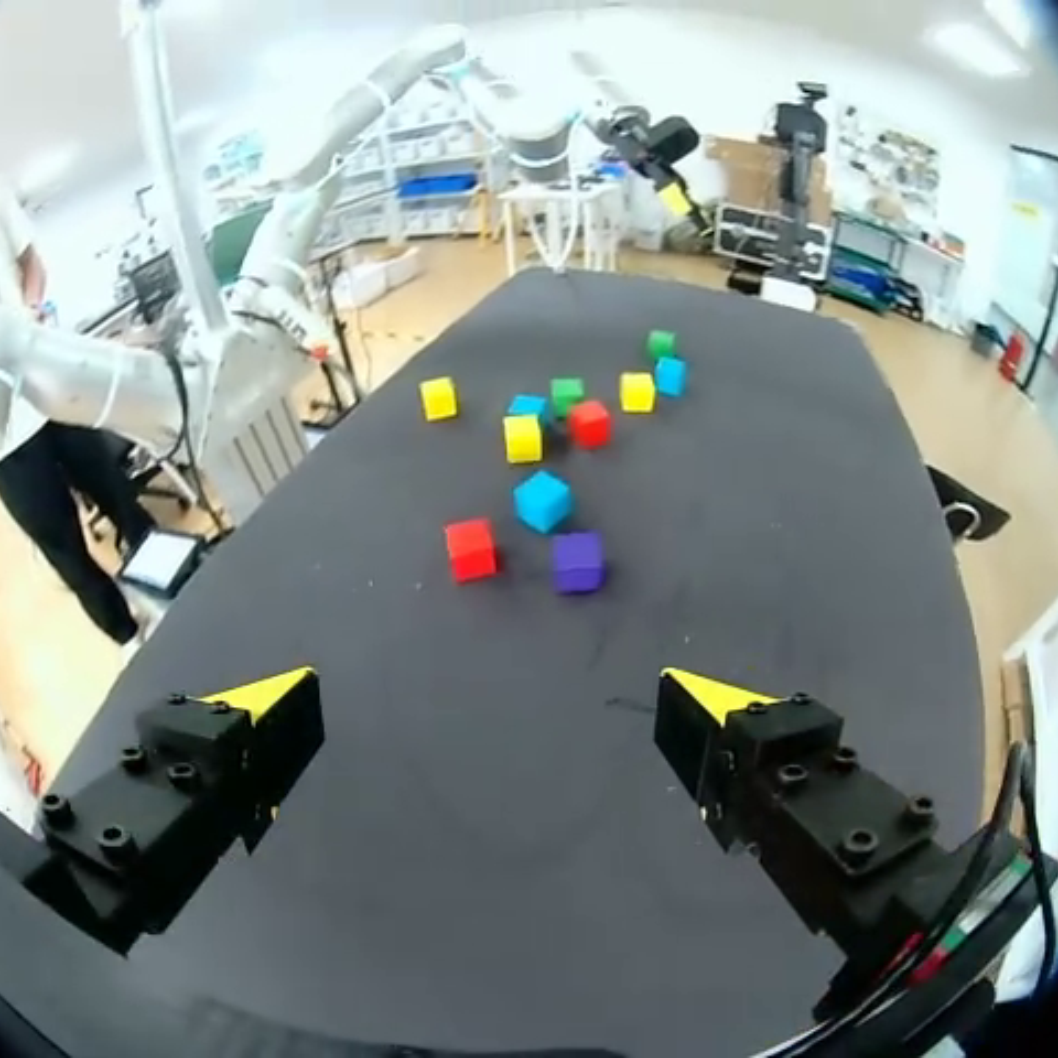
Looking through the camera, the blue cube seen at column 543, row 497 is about 352mm away.
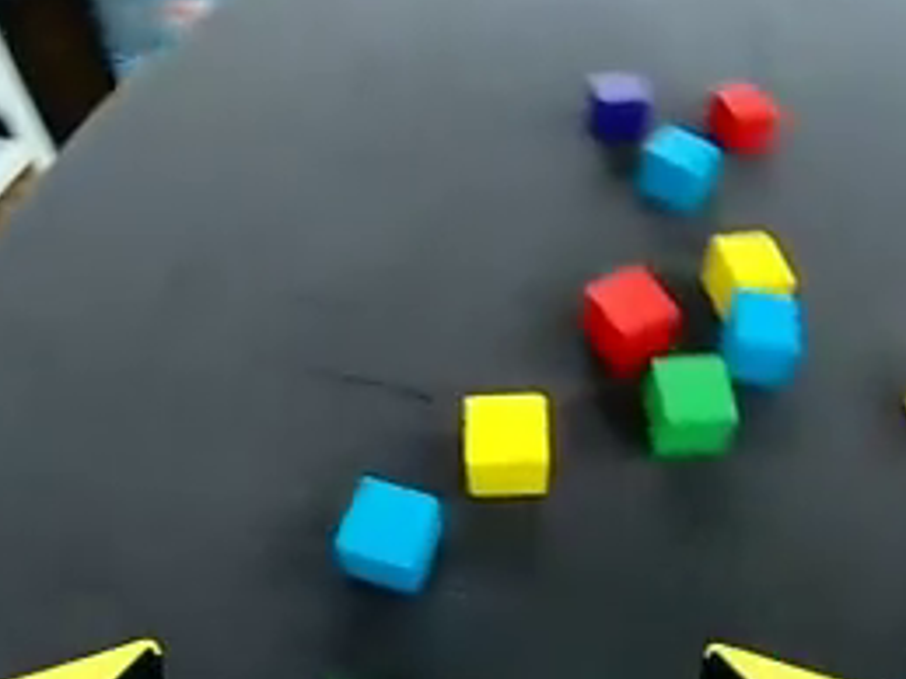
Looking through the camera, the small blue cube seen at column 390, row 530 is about 267mm away.
